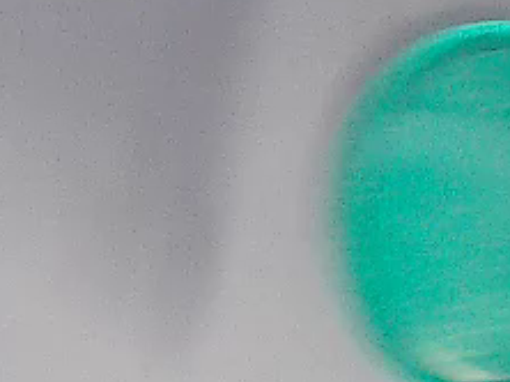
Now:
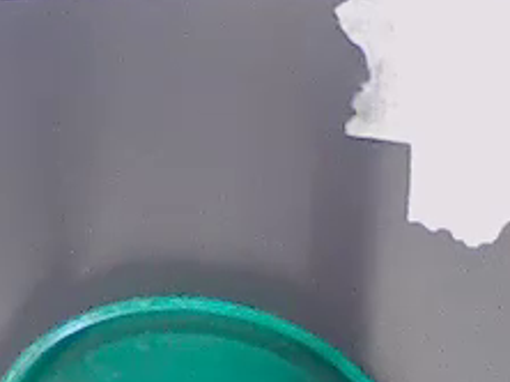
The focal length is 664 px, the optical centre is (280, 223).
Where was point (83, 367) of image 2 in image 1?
[440, 70]
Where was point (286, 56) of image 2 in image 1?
out of view
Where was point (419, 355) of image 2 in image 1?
out of view
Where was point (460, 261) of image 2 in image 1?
out of view
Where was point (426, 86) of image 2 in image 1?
out of view
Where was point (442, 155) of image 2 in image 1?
out of view
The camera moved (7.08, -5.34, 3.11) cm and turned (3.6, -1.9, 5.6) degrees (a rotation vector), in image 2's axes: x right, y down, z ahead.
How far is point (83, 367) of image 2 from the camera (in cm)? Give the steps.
In image 1: (440, 70)
Lens distortion: too large to triangulate
Estimated depth ≈ 10.7 cm
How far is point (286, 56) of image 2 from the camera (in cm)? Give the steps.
In image 1: out of view, so can't triangulate
Estimated depth ≈ 11.4 cm
